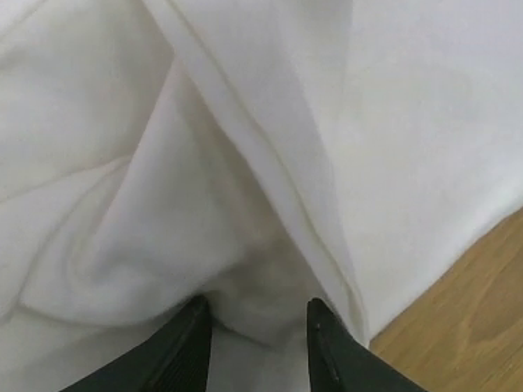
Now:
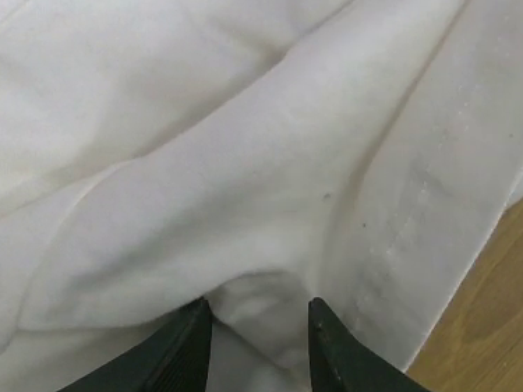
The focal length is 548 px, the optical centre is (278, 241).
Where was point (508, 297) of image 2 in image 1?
[515, 299]
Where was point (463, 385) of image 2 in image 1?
[469, 385]
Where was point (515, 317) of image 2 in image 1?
[522, 319]
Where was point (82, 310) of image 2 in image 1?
[98, 301]
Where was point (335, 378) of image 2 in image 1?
on the gripper
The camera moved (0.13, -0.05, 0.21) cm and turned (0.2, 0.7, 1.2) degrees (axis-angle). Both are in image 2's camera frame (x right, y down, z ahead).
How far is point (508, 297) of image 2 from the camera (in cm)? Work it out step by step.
Same point in image 1: (515, 299)
Lens distortion: small
Without the rotation = (515, 299) rotated by (-0.2, -0.7, -1.2) degrees = (508, 296)
Disparity in y = 296 - 297 = -1 px, too small to triangulate
Depth ≈ 22.5 cm
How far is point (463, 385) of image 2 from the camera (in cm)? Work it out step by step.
Same point in image 1: (469, 385)
Lens distortion: small
Without the rotation = (469, 385) rotated by (-0.2, -0.7, -1.2) degrees = (465, 382)
Disparity in y = 382 - 385 = -3 px, too small to triangulate
Depth ≈ 21.4 cm
